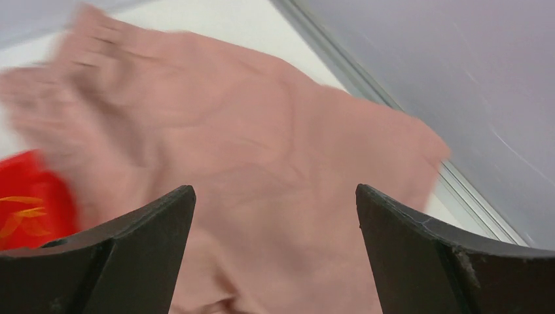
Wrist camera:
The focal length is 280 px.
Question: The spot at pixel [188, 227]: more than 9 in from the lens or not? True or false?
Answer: False

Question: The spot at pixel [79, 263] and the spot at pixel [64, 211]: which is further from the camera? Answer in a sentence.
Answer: It would be the spot at pixel [64, 211].

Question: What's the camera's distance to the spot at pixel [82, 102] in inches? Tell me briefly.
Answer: Estimated at 11.8 in.

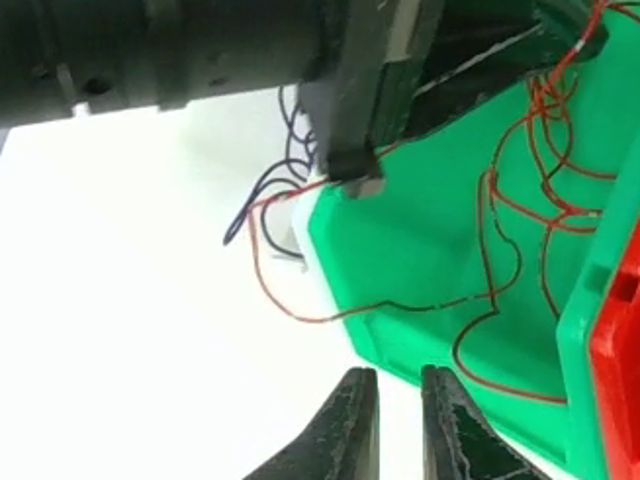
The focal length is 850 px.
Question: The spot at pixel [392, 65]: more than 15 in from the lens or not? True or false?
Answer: False

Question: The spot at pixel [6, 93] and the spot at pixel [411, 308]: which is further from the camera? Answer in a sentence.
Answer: It would be the spot at pixel [411, 308].

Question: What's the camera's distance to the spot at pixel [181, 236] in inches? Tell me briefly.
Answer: Estimated at 19.9 in.

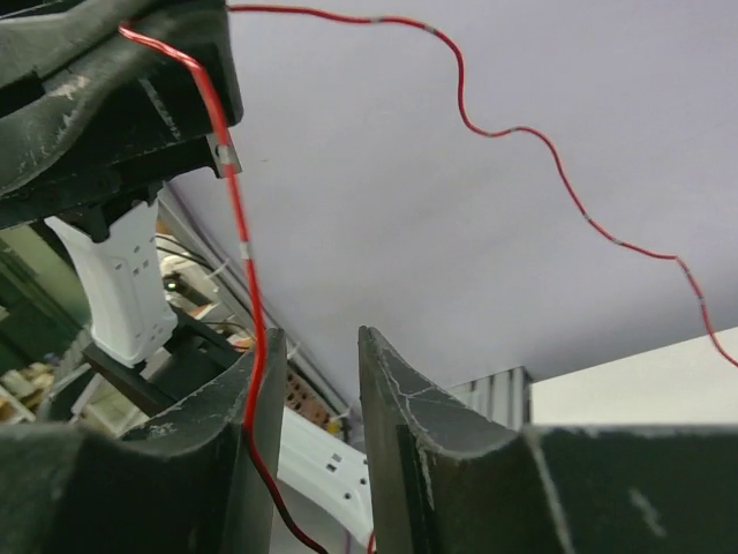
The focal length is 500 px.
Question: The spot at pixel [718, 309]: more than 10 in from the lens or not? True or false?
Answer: True

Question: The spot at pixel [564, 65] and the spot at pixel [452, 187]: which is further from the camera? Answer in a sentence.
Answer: It would be the spot at pixel [452, 187].

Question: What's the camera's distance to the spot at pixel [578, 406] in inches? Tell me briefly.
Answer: Estimated at 23.8 in.

